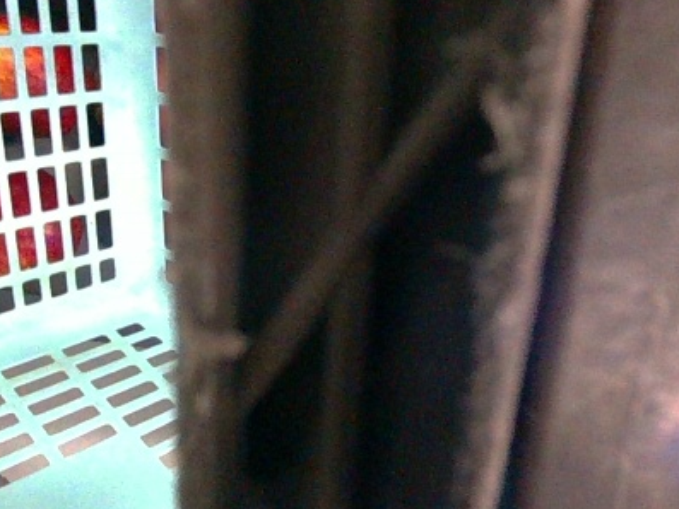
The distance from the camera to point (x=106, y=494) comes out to 25.4 centimeters.
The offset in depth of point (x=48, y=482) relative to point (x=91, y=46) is -5.1 centimeters.
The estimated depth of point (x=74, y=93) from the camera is 30.5 centimeters.
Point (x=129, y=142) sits 32.4 centimeters from the camera.
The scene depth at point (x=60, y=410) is 28.9 centimeters.
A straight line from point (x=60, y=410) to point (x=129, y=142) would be 12.8 centimeters long.
